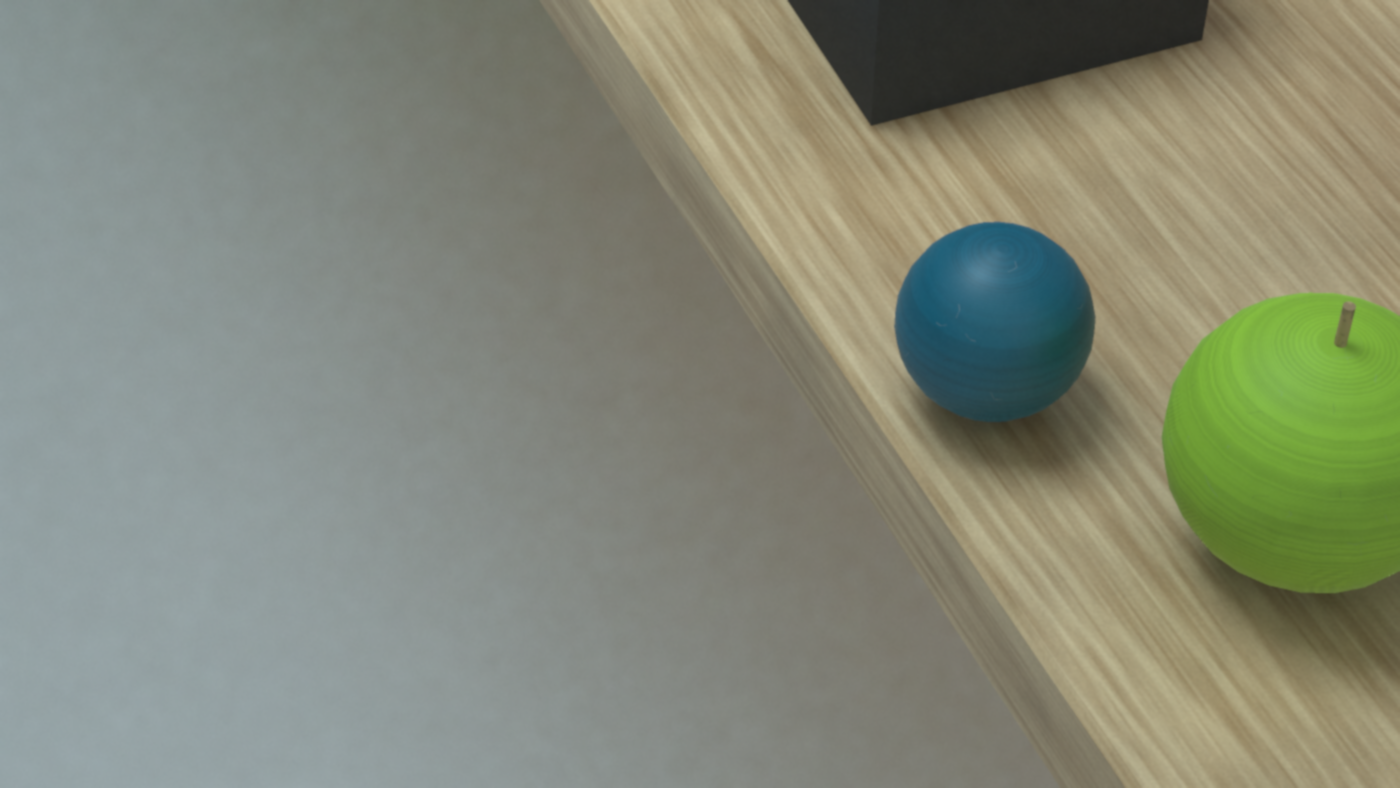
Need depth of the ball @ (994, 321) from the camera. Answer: 56.8 centimeters from the camera.
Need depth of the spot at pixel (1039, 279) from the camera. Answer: 57.1 centimeters from the camera.
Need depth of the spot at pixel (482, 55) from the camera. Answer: 165.3 centimeters from the camera.
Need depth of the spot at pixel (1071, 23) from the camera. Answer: 66.6 centimeters from the camera.
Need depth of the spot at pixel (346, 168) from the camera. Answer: 158.1 centimeters from the camera.
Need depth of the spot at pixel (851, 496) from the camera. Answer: 140.8 centimeters from the camera.
